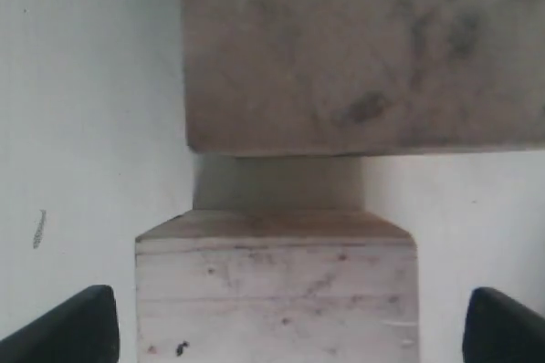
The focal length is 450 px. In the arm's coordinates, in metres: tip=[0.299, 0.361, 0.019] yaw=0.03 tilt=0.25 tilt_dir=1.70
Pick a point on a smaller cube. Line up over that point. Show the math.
Smaller cube: at (275, 304)
Spot straight below the gripper: (288, 315)
Error right in the image ≈ -0.004 m
Error up in the image ≈ 0.014 m
Image right, in the arm's axes = (cos(yaw), sin(yaw)) = (cos(0.03), sin(0.03)) = (1.000, 0.030)
Image up, in the arm's axes = (-sin(yaw), cos(yaw)) = (-0.030, 1.000)
Move = error right * image right + error up * image up = -0.004 * (1.000, 0.030) + 0.014 * (-0.030, 1.000) = (-0.004, 0.014) m
Goal = tip + move = (0.299, 0.361) + (-0.004, 0.014) = (0.295, 0.375) m
Length of the move = sqrt((-0.004)^2 + 0.014^2) = 0.015 m
Lined up before moving (within 0.02 m)? 0.015 < 0.02, so yes
